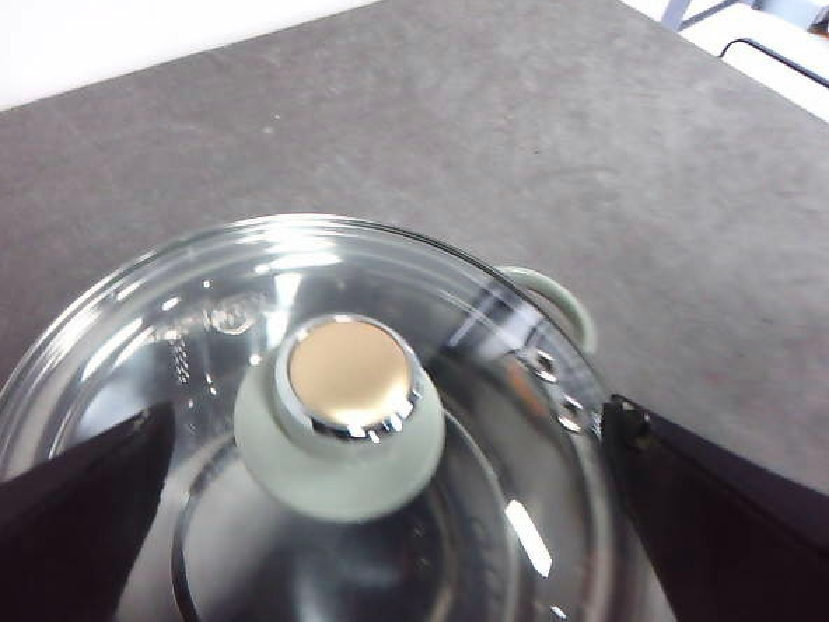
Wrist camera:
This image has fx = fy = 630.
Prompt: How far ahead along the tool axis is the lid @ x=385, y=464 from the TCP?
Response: Looks like 6.2 cm.

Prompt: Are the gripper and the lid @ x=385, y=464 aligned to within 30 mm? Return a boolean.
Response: False

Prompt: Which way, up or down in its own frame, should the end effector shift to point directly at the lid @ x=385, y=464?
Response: Shift down.

